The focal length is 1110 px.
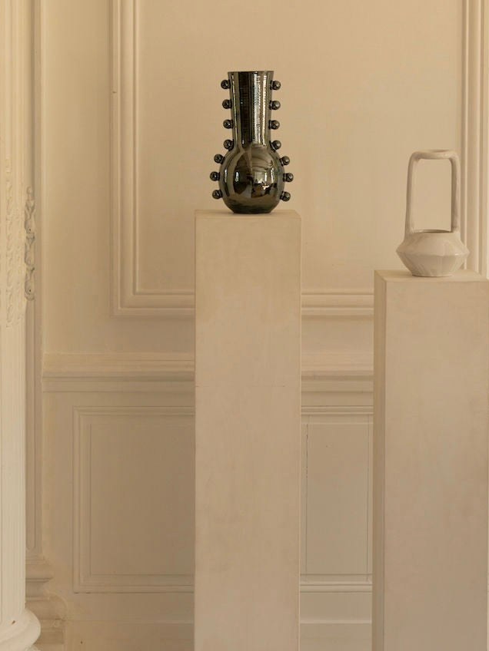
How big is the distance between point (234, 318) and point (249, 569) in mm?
635

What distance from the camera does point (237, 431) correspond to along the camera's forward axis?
2.78m

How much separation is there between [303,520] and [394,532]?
1.54 feet

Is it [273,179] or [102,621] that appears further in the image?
[102,621]

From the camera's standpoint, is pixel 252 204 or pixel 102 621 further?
pixel 102 621

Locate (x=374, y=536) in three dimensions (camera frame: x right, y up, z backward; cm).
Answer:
(34, -55, -292)

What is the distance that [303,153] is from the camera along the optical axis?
3122mm

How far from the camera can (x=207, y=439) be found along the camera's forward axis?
278 centimetres

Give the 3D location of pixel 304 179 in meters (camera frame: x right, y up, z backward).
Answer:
(0.17, 0.41, -3.13)

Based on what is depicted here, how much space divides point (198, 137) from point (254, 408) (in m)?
0.83

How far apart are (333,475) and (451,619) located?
57 centimetres

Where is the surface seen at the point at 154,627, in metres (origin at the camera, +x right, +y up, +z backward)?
(-0.26, -0.87, -3.27)

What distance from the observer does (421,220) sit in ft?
10.4

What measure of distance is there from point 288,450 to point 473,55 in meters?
1.23

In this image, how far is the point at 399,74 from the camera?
10.1 ft

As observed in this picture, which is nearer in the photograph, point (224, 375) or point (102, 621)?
point (224, 375)

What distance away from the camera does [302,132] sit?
312 cm

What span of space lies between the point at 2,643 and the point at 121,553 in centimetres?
56

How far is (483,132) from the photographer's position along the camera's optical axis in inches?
123

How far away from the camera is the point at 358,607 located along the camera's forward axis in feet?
10.7

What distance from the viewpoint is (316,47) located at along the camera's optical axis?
10.1 feet
